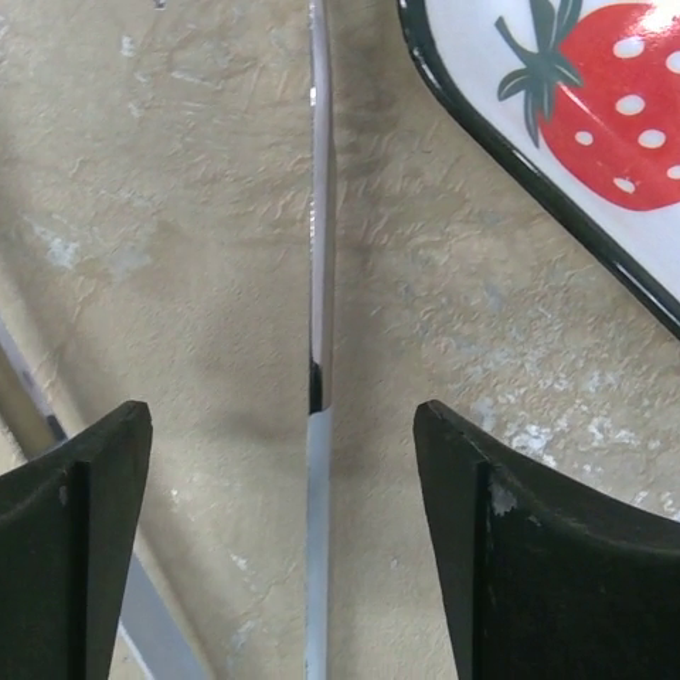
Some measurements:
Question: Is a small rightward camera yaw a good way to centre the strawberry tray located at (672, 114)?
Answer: yes

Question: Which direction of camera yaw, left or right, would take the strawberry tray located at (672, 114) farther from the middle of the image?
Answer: left

